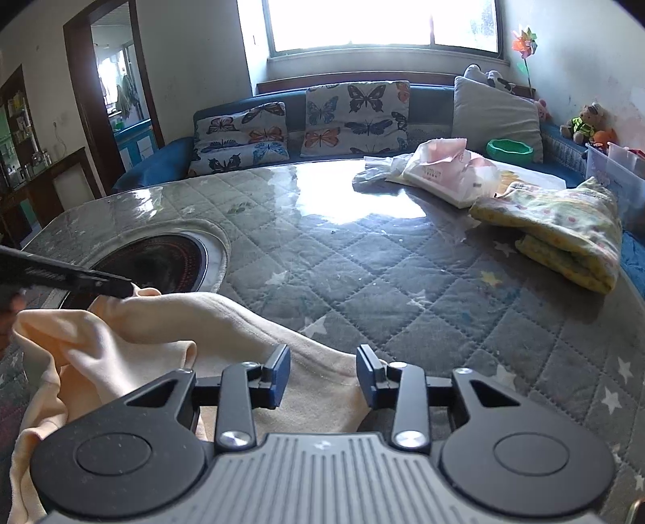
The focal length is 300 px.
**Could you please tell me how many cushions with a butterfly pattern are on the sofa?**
There are two butterfly-patterned cushions.

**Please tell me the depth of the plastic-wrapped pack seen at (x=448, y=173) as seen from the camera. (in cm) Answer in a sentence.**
I'd estimate 33.6 cm.

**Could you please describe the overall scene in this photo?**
This is a bright living space with a large table covered by a clear sheet over a grey quilted, star-patterned cloth. Fabric items and a plastic bag lie on the table, and a sofa with cushions sits behind it under a window. A dark gripper reaches in from the bottom of the view.

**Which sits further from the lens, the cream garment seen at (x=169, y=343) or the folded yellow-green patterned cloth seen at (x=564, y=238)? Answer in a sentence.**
The folded yellow-green patterned cloth, it's more distant.

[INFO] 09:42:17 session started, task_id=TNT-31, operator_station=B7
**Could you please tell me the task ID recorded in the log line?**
The task ID is TNT-31.

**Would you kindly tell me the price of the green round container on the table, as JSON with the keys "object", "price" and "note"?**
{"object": "green round container", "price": null, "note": "The price can't be told from the photo."}

